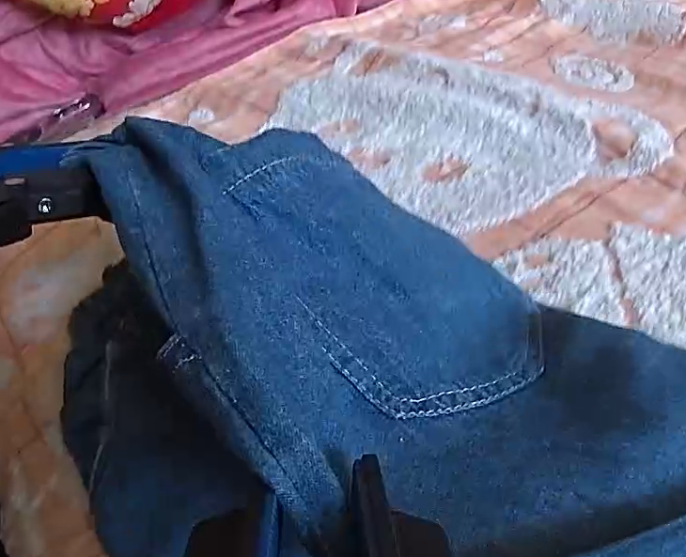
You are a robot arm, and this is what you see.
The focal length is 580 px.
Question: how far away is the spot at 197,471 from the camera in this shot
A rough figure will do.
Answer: approx. 7 inches

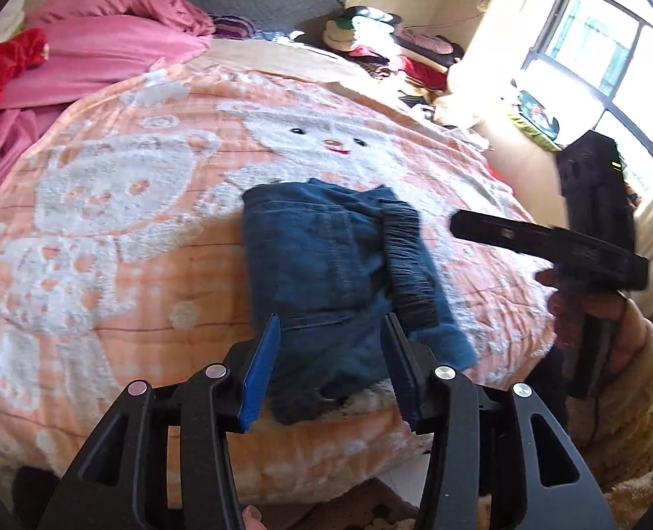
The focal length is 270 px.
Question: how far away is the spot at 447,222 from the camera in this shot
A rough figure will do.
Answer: approx. 14 inches

